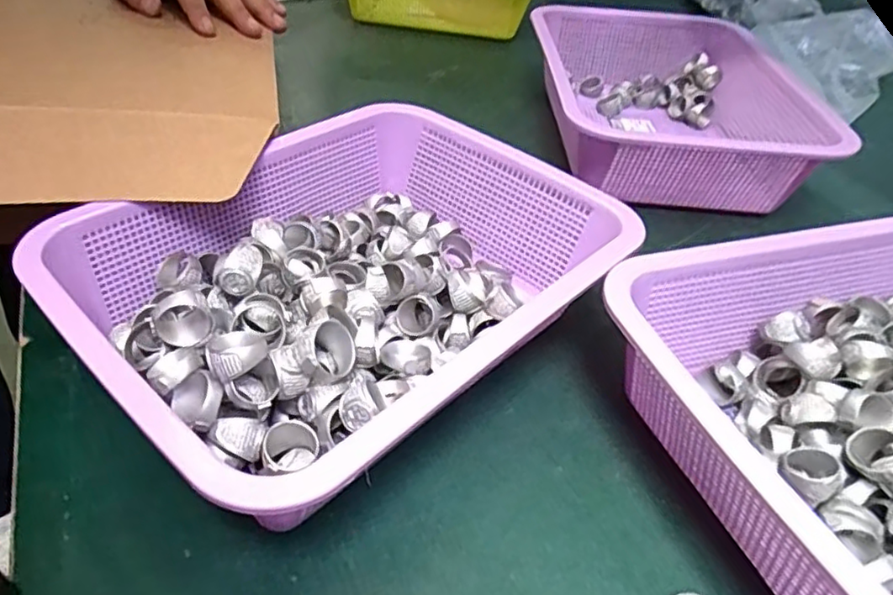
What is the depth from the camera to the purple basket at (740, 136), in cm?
62.6
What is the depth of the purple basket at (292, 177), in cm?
38.9
